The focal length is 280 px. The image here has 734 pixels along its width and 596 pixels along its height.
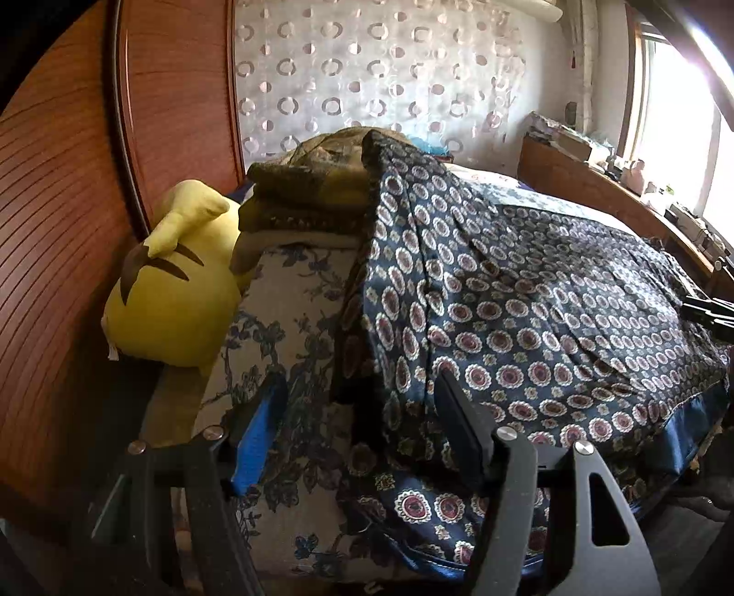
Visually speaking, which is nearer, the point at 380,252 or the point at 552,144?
the point at 380,252

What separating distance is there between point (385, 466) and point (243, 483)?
0.175 feet

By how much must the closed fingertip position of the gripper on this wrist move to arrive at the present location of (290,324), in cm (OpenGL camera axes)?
(-3.7, 2.6, -1.9)

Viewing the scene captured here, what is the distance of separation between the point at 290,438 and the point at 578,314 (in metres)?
0.20

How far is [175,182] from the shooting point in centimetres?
60.0

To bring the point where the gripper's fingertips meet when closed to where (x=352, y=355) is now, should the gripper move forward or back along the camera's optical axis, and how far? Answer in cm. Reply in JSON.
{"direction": "back", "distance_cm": 2.6}

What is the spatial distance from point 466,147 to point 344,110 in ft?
3.00

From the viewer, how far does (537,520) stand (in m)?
0.07

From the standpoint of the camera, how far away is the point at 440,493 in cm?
8.8

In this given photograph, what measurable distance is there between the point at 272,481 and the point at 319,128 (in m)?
2.04

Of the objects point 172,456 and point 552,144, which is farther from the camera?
point 552,144

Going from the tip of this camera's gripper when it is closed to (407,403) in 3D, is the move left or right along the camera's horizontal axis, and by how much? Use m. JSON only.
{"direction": "right", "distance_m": 0.020}

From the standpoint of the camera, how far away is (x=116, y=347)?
11.55 inches

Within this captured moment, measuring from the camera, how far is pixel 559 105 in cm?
139.4

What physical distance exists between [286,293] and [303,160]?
16.8cm

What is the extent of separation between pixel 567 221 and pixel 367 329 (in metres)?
0.35

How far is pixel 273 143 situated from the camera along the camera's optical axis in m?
1.69

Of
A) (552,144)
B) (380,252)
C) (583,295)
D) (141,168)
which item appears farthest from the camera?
(552,144)

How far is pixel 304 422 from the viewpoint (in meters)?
0.11

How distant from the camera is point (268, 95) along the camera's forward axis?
1.44 metres

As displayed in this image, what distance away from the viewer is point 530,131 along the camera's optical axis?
158.5cm

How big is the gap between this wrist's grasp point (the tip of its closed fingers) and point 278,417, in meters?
0.04

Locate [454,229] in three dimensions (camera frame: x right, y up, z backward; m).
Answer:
(0.071, 0.059, -0.199)

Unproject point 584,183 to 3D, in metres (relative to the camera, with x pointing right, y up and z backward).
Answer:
(1.352, 0.752, -1.180)

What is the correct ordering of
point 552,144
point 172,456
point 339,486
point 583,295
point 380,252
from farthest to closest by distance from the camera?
point 552,144 > point 583,295 > point 380,252 > point 339,486 > point 172,456

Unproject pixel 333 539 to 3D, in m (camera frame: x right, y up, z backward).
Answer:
(-0.009, -0.082, -0.076)
